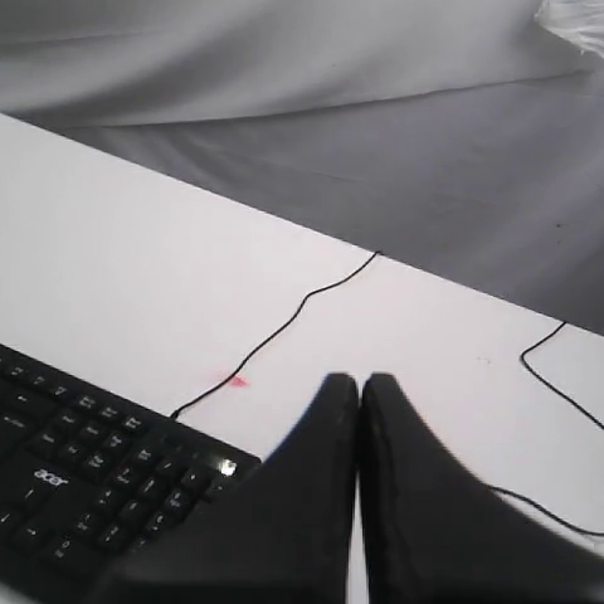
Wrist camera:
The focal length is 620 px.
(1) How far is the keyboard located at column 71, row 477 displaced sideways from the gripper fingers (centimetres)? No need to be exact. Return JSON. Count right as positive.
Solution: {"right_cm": -18}
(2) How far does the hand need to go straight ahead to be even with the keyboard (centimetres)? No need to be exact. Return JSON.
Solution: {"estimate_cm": 23}
